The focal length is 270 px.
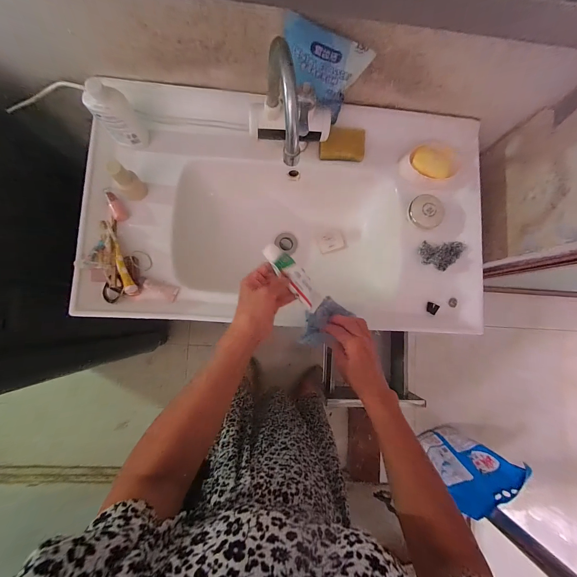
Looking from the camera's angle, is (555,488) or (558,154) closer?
(558,154)

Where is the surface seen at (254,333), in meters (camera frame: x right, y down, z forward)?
(-0.047, 0.062, 0.381)

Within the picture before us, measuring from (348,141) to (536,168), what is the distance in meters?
0.378

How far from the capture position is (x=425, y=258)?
555 millimetres

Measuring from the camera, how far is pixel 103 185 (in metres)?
0.523

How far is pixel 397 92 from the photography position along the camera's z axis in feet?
1.759

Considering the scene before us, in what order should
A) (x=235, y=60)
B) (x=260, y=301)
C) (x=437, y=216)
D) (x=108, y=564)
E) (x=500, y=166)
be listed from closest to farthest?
1. (x=108, y=564)
2. (x=260, y=301)
3. (x=235, y=60)
4. (x=437, y=216)
5. (x=500, y=166)

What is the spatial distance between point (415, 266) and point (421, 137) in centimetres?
28.4

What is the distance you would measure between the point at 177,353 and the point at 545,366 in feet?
6.025

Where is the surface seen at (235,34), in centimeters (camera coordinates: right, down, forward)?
(-8.6, -41.1, 44.3)

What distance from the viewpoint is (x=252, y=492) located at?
1.345 ft

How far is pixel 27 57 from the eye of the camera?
0.517m

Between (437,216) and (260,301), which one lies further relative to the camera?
(437,216)

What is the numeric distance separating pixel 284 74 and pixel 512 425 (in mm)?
1767

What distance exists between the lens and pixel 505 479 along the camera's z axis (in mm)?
961

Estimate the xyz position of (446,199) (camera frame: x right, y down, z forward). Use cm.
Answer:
(33.7, -18.8, 58.2)

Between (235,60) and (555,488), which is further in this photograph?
(555,488)

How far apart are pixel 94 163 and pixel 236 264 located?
33.3 cm

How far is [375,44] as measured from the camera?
444 mm

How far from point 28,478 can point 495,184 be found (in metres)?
1.863

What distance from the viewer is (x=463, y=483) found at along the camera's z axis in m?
1.000

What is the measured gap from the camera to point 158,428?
0.333 metres

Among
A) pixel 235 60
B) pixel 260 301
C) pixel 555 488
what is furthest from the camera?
pixel 555 488
